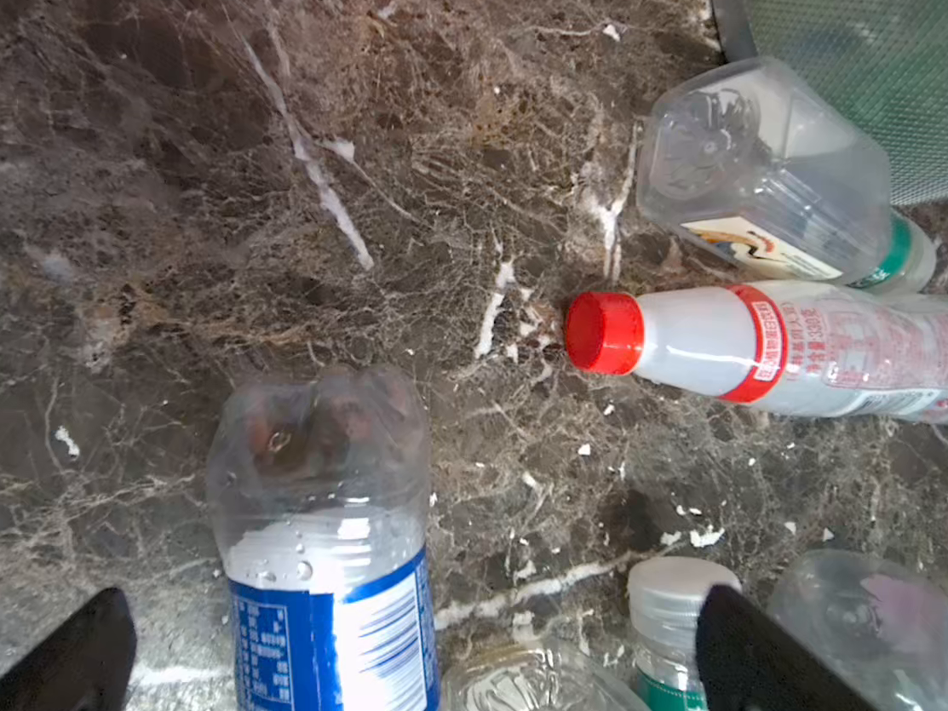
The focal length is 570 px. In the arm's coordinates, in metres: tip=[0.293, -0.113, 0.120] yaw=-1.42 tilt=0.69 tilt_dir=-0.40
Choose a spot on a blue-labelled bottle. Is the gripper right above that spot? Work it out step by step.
Blue-labelled bottle: at (320, 454)
Going straight down, the gripper lands at: (325, 538)
Error right in the image ≈ -0.001 m
Error up in the image ≈ 0.018 m
Image right, in the arm's axes = (cos(yaw), sin(yaw)) = (cos(-1.42), sin(-1.42)) = (0.150, -0.989)
Image up, in the arm's axes = (-sin(yaw), cos(yaw)) = (0.989, 0.150)
Move = error right × image right + error up × image up = -0.001 × (0.150, -0.989) + 0.018 × (0.989, 0.150) = (0.018, 0.004) m
Target = tip + move = (0.293, -0.113) + (0.018, 0.004) = (0.311, -0.109) m
Length of the move = √(0.018² + 0.004²) = 0.018 m
Lined up (within 0.02 m)? 0.018 < 0.02, so yes
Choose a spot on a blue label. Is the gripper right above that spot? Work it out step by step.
Blue label: at (326, 650)
Going straight down, the gripper lands at: (325, 538)
Error right in the image ≈ 0.002 m
Error up in the image ≈ -0.027 m
Image right, in the arm's axes = (cos(yaw), sin(yaw)) = (cos(-1.42), sin(-1.42)) = (0.150, -0.989)
Image up, in the arm's axes = (-sin(yaw), cos(yaw)) = (0.989, 0.150)
Move = error right × image right + error up × image up = 0.002 × (0.150, -0.989) + (-0.027) × (0.989, 0.150) = (-0.026, -0.006) m
Target = tip + move = (0.293, -0.113) + (-0.026, -0.006) = (0.267, -0.119) m
Length of the move = √((-0.026)² + (-0.006)²) = 0.027 m
Lined up (within 0.02 m)? 0.027 ≥ 0.02, so no
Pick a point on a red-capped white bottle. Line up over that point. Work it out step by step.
Red-capped white bottle: at (780, 344)
Going straight down, the gripper lands at: (325, 538)
Error right in the image ≈ 0.184 m
Error up in the image ≈ 0.043 m
Image right, in the arm's axes = (cos(yaw), sin(yaw)) = (cos(-1.42), sin(-1.42)) = (0.150, -0.989)
Image up, in the arm's axes = (-sin(yaw), cos(yaw)) = (0.989, 0.150)
Move = error right × image right + error up × image up = 0.184 × (0.150, -0.989) + 0.043 × (0.989, 0.150) = (0.070, -0.176) m
Target = tip + move = (0.293, -0.113) + (0.070, -0.176) = (0.363, -0.289) m
Length of the move = √(0.070² + (-0.176)²) = 0.189 m
Lined up already (within 0.02 m)? 0.189 ≥ 0.02, so no
